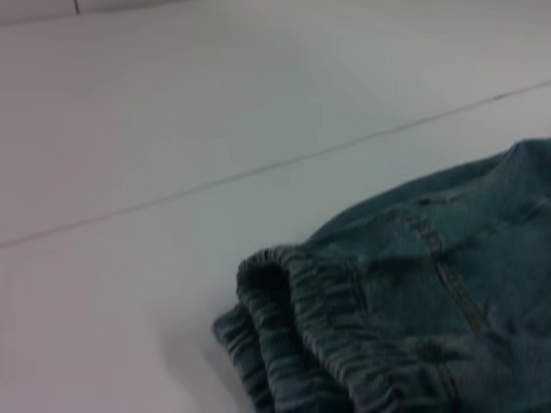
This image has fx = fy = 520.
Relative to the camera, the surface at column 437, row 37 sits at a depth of 0.738 metres.
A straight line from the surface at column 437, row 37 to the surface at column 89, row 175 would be 0.525 metres long.
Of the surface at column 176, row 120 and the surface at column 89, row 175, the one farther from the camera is the surface at column 176, row 120.
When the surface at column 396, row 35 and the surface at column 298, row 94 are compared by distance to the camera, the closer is the surface at column 298, row 94.
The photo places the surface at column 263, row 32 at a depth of 0.778 metres.
